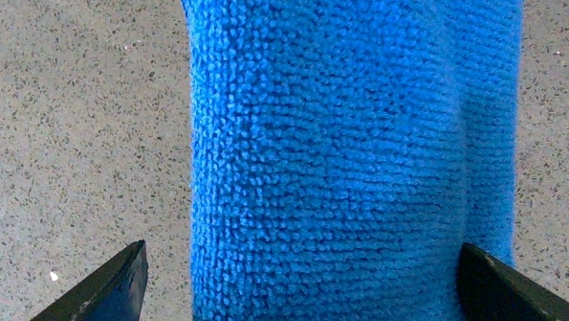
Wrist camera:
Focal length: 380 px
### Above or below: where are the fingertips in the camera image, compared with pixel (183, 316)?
In the camera image, the fingertips are above pixel (183, 316).

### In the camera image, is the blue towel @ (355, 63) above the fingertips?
Yes.

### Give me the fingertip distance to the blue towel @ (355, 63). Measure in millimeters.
The Euclidean distance from the gripper fingertips to the blue towel @ (355, 63) is 51 mm.

